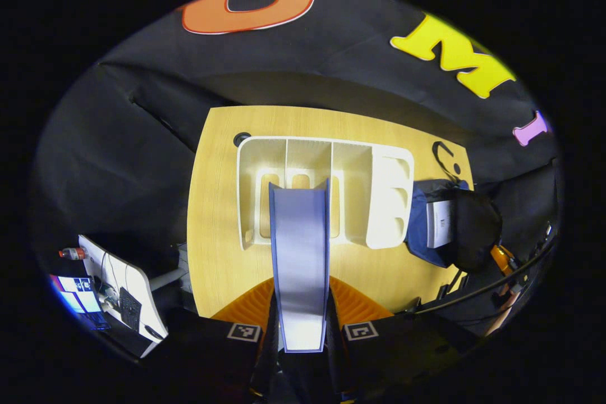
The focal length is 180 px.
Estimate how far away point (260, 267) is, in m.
0.43
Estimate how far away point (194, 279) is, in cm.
40.8
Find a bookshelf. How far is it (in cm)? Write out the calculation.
Location: (321, 191)
Opposite edges: (272, 267), (329, 266)
Size in the image = √((329 - 272)² + (267 - 266)²) = 57 px
Real size ≈ 4.0 cm
Depth = focal length · real size / size in the image = 180 · 4.0 / 57 = 12.6 cm
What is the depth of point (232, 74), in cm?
31.4
